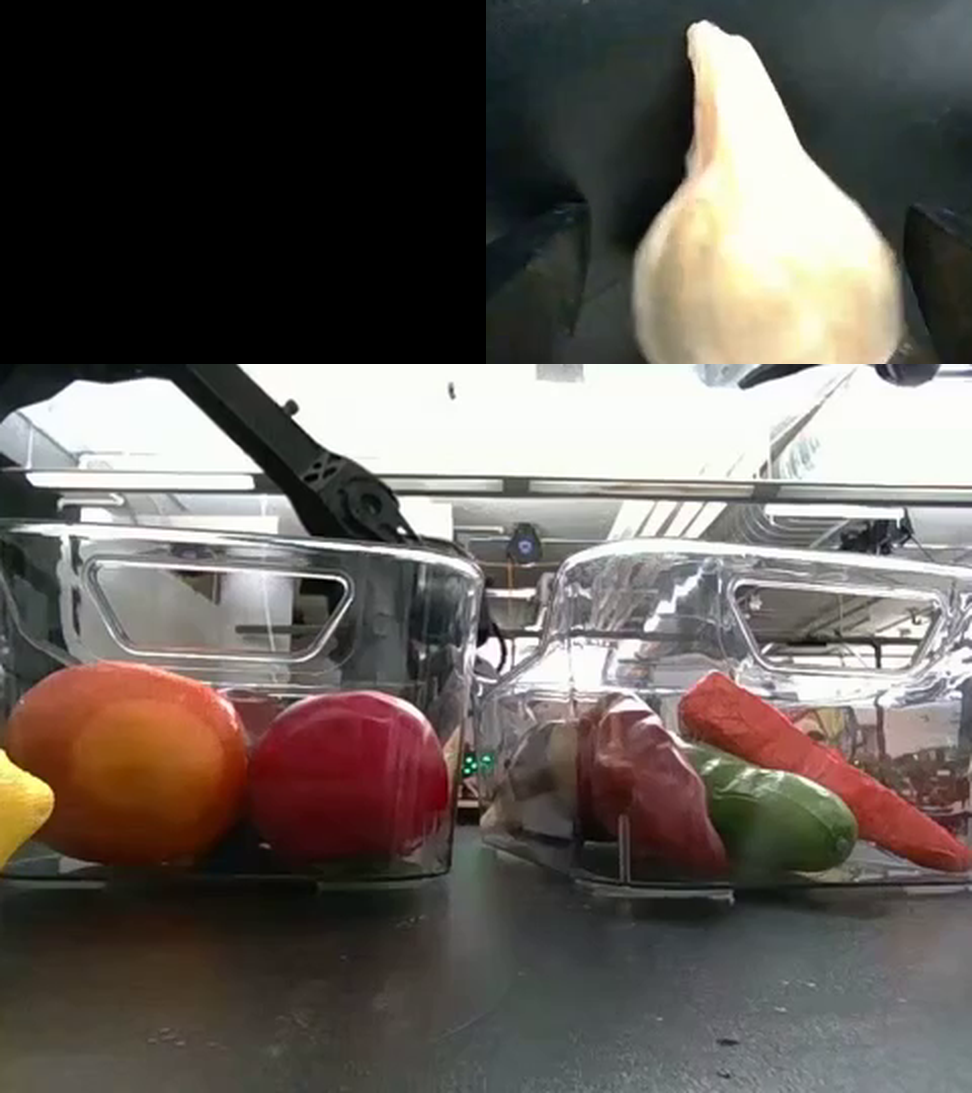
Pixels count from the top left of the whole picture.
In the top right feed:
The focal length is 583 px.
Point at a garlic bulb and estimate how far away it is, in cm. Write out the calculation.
Pixel: (766, 269)
Edges: (631, 309), (826, 175)
Apparent size = √((826 − 631)² + (309 − 175)²) = 237 px
True size ≈ 4.1 cm
Depth = focal length × true size ÷ apparent size = 583 × 4.1 ÷ 237 = 10.1 cm
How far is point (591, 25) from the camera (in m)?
0.092
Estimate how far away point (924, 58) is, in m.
0.117
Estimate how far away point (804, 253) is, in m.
0.094
